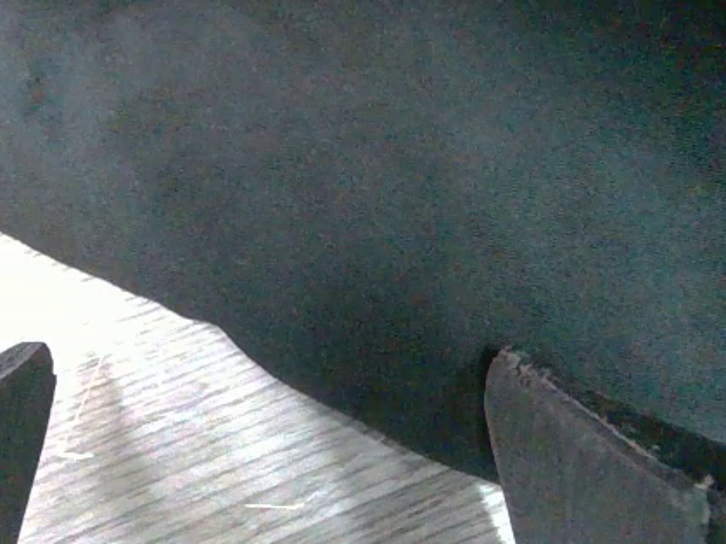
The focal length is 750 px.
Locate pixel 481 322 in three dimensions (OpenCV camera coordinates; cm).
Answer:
(2.4, 1.0, 15.8)

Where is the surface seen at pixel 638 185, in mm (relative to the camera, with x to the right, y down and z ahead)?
(54, -17, 154)

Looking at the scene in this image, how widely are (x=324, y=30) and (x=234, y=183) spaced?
4.0 centimetres

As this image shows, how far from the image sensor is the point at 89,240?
0.541 ft

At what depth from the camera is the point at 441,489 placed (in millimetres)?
170

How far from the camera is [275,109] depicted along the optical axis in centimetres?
16.3

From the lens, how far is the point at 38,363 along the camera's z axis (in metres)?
0.137

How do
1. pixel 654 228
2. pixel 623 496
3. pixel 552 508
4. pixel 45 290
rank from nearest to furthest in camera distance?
pixel 623 496 < pixel 552 508 < pixel 654 228 < pixel 45 290

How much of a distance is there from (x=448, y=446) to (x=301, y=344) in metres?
0.038

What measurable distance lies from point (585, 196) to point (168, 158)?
88 millimetres

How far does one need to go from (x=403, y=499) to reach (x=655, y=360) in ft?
0.198

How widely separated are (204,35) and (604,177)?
9.2 centimetres

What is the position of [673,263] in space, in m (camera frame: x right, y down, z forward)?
(0.060, -0.002, 0.154)

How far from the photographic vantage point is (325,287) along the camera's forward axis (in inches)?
6.31

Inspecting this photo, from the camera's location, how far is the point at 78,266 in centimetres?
17.5

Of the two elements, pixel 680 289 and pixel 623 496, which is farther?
pixel 680 289

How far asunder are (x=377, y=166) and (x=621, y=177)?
48 mm

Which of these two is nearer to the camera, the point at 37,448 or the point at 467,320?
the point at 37,448

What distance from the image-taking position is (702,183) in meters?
0.153

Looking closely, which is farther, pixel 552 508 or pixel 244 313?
pixel 244 313

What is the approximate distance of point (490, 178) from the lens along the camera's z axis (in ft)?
0.515

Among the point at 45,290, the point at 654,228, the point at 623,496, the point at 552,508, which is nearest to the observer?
the point at 623,496

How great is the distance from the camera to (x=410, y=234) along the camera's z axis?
158 millimetres
